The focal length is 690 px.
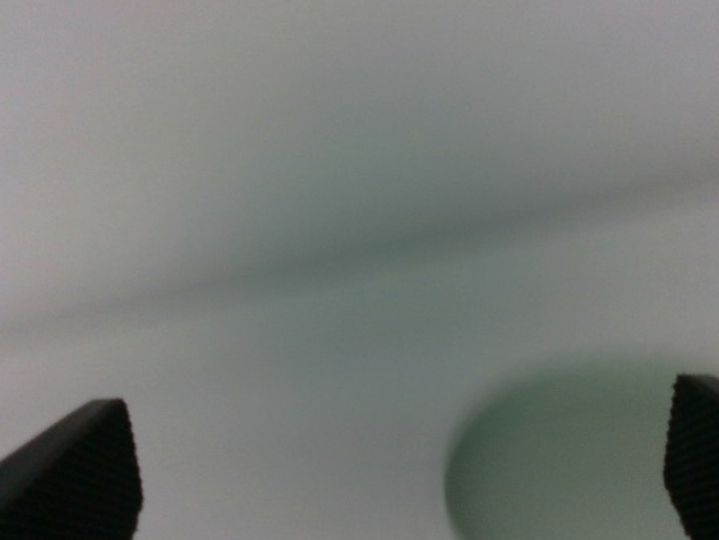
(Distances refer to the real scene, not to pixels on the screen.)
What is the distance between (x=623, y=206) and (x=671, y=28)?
0.492 feet

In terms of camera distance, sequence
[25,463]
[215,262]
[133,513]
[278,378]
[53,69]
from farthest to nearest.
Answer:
[215,262], [53,69], [278,378], [133,513], [25,463]

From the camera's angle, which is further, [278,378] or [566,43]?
[566,43]

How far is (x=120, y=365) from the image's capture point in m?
0.519

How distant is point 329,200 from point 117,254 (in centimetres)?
19.5

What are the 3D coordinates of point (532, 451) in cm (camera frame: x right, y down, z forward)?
(9.7, 10.1, 38.4)

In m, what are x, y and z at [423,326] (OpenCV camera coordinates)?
(0.045, 0.040, 0.487)

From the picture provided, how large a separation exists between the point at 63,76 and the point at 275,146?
0.169 meters

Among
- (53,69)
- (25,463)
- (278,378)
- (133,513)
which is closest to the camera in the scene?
(25,463)

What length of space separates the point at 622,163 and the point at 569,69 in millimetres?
107

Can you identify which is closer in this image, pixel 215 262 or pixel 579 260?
pixel 579 260

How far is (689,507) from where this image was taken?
4.35 inches

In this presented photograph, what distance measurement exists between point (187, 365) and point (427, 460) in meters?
0.199

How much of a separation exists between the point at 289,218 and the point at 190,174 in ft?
0.304

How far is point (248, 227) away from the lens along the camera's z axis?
0.620 m

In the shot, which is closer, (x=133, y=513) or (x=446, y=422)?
(x=133, y=513)

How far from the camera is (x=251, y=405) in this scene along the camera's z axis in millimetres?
456

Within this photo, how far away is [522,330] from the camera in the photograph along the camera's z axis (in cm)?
45.5

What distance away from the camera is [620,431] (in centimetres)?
38.3

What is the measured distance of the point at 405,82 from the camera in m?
0.561

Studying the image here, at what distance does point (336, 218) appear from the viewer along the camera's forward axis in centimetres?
62.3

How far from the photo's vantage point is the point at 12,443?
47.0 cm

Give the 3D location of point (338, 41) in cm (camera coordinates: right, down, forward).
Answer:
(-1.7, -17.9, 54.0)
